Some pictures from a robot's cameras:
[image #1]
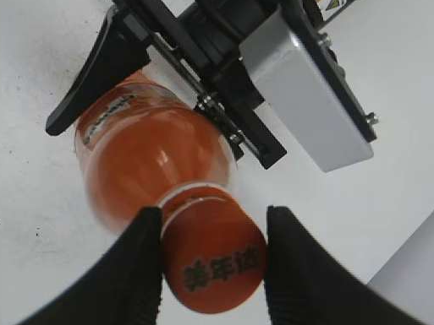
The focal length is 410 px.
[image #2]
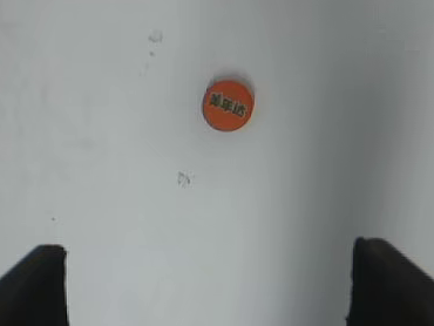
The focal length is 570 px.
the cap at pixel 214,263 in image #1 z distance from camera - 0.11 meters
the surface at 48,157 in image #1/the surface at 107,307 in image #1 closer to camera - the surface at 107,307 in image #1
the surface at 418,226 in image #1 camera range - 0.51 meters
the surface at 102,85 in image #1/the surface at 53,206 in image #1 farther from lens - the surface at 53,206 in image #1
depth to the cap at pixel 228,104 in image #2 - 0.33 meters
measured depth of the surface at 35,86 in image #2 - 0.34 meters
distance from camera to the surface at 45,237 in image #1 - 0.34 meters
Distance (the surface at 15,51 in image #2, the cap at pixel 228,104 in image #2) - 0.13 meters
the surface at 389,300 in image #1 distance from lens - 0.52 meters
